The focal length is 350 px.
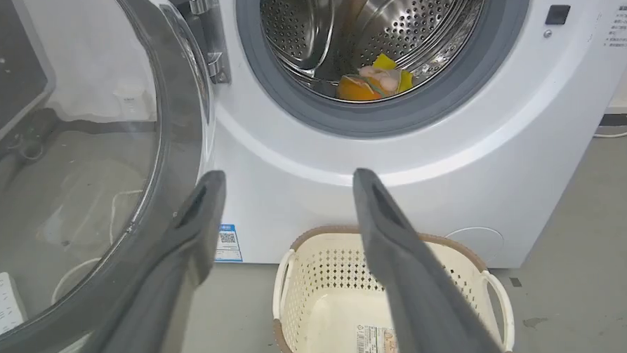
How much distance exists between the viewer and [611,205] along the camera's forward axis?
2.691 ft

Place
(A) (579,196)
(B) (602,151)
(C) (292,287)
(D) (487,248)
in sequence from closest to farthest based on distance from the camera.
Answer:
(C) (292,287) → (D) (487,248) → (A) (579,196) → (B) (602,151)

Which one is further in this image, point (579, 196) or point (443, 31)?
point (579, 196)

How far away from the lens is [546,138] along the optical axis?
47.9cm

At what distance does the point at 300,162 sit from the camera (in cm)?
53.9

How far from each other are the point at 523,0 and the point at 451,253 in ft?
1.208

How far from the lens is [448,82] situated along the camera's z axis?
46.9cm

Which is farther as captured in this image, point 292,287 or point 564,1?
point 292,287

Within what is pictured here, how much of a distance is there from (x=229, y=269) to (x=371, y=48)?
1.914ft

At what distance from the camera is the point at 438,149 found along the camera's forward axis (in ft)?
1.694

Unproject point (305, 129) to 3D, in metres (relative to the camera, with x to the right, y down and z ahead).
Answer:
(-0.013, -0.069, 0.505)

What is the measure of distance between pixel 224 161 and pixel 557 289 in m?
0.654

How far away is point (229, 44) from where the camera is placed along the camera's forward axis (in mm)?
426

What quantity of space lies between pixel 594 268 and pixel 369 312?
1.515 feet

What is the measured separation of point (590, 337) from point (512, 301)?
123 millimetres

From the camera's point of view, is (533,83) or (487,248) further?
(487,248)

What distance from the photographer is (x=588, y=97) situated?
43.8 centimetres

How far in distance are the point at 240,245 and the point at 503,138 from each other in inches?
18.49

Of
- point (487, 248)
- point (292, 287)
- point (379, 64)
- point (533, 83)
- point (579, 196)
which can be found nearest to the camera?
point (533, 83)

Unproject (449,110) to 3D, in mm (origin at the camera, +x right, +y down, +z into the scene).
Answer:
(187, -91, 478)

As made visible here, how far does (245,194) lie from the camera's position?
566 mm

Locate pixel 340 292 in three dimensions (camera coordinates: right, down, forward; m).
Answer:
(0.050, 0.217, 0.656)

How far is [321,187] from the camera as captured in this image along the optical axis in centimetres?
55.0
